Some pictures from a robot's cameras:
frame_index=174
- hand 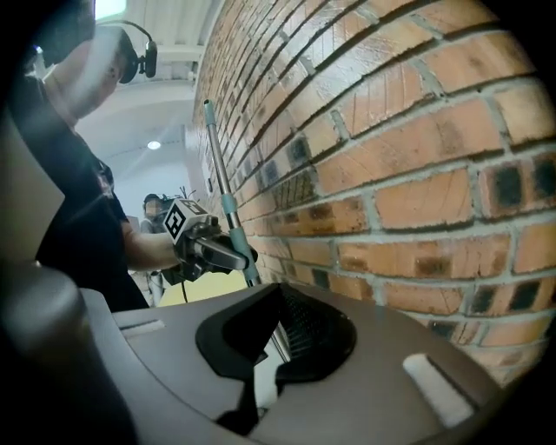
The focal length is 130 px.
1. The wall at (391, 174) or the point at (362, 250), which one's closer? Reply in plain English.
The wall at (391, 174), it seems.
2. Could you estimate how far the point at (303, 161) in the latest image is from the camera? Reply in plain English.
The point at (303, 161) in the latest image sits about 20.8 cm away.
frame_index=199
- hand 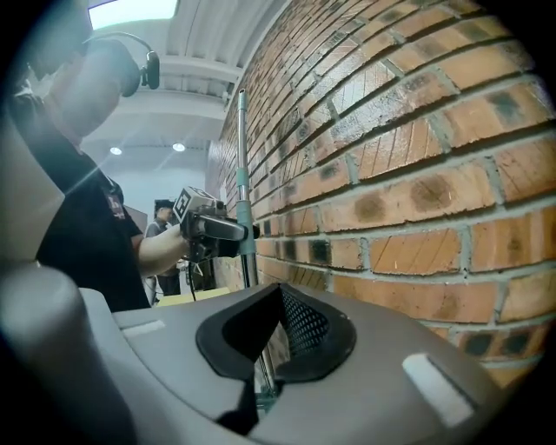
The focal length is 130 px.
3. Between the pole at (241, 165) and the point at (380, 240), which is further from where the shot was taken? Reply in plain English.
The farther one is the pole at (241, 165).
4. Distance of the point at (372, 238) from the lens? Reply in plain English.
Roughly 15.5 cm from the viewpoint.
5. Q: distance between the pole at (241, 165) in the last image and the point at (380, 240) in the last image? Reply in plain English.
Just about 25.7 cm.
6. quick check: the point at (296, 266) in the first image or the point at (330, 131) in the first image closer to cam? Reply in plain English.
Closer: the point at (330, 131) in the first image
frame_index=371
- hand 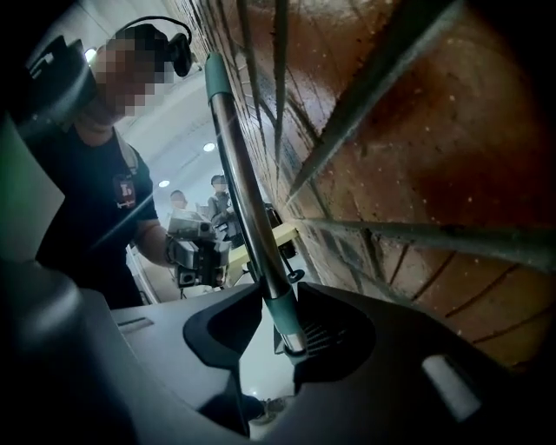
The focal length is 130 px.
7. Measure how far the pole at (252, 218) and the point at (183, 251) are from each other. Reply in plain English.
~13.3 cm
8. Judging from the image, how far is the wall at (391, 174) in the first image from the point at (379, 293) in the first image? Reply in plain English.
Around 16.8 cm.
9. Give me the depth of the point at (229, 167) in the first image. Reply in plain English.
It's about 49.3 cm away.
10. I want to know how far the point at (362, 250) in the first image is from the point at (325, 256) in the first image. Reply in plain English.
The distance is about 7.3 cm.
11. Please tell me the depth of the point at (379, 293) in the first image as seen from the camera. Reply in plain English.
Estimated at 15.4 cm.
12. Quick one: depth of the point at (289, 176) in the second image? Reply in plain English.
Close to 30.0 cm.
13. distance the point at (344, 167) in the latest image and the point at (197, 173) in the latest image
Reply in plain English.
That's roughly 544.9 cm.
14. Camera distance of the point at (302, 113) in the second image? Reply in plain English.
Somewhere near 24.7 cm.
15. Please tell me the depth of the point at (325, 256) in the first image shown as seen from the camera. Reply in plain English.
Looks like 22.6 cm.
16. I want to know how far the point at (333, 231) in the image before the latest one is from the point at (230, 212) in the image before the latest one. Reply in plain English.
It comes to 74.1 cm.
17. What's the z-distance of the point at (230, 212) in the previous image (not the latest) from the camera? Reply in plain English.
It's roughly 82.5 cm from the lens.
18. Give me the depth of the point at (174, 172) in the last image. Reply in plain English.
Around 404.3 cm.
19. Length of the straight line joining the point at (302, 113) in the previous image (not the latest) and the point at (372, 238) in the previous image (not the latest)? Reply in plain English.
Looks like 29.2 cm.
